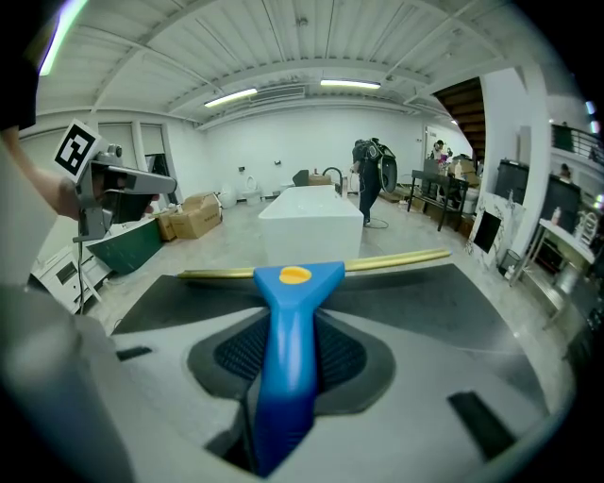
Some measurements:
[INFO] point (293, 125) or point (275, 204) farther away: point (293, 125)
[INFO] range to point (250, 191) (meters): 3.87
[INFO] depth to point (291, 129) (meters): 3.27
